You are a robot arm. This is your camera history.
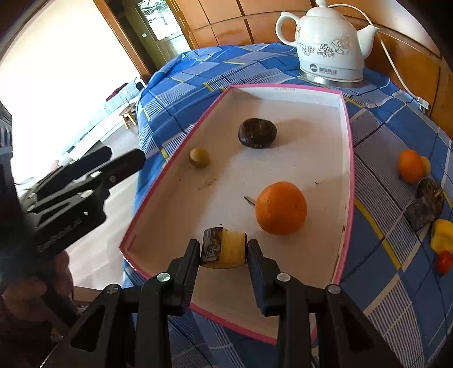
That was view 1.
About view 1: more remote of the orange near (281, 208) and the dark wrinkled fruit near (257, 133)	dark wrinkled fruit
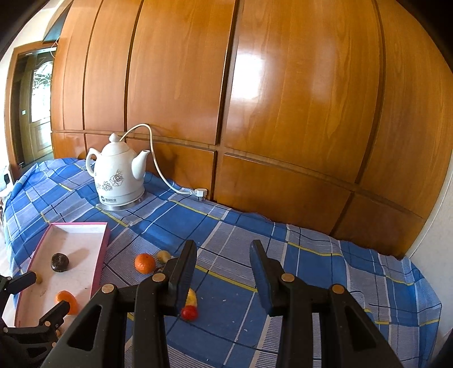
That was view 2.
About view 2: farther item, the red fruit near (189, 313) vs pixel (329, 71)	pixel (329, 71)
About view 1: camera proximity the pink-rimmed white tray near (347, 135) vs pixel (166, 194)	pink-rimmed white tray near (347, 135)
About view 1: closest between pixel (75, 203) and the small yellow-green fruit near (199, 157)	pixel (75, 203)
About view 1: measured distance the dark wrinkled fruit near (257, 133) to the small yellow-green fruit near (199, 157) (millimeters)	70
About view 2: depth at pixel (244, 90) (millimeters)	357
